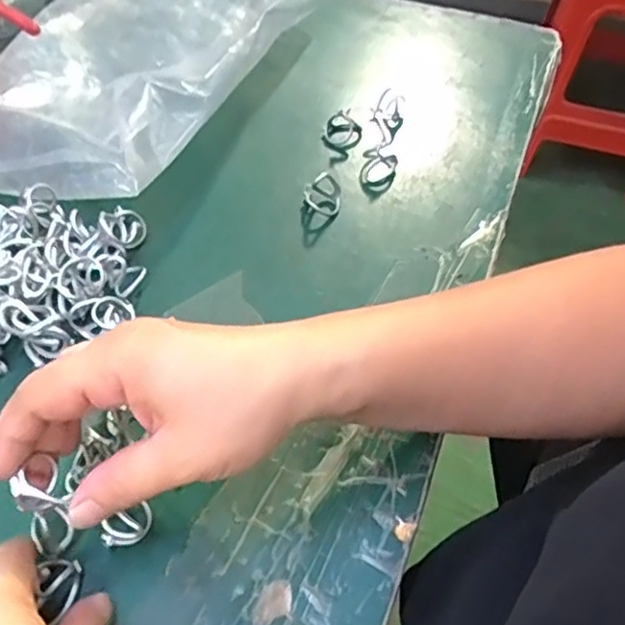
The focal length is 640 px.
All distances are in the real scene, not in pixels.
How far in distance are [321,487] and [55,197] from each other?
0.256 metres

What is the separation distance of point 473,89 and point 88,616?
43.8 cm

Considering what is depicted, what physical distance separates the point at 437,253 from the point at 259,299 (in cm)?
11.7

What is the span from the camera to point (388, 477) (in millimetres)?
317

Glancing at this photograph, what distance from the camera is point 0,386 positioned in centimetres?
34.7

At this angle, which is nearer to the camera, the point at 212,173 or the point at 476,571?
the point at 476,571

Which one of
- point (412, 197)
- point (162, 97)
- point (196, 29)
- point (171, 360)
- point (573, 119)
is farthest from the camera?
point (573, 119)

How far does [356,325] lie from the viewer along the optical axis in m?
0.266

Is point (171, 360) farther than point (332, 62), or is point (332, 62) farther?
point (332, 62)

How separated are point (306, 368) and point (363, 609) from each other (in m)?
0.119

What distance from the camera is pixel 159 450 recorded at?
0.777 feet

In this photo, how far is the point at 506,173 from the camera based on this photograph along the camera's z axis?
1.466ft

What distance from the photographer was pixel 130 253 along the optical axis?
40.1cm

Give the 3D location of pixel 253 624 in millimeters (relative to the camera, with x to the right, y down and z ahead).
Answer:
(-26, 135, 278)

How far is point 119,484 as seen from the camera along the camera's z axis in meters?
0.244

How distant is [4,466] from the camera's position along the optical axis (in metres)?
0.246

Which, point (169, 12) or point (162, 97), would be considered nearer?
point (162, 97)

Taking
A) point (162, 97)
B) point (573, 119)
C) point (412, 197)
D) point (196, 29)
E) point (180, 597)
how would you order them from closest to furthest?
point (180, 597), point (162, 97), point (412, 197), point (196, 29), point (573, 119)

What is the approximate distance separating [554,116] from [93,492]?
143.4 centimetres

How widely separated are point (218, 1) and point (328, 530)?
0.423 metres

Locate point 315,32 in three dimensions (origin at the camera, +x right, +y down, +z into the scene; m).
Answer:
(0.003, -0.239, 0.548)

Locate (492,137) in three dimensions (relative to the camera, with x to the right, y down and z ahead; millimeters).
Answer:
(133, -129, 474)

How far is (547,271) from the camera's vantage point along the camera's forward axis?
0.993 ft
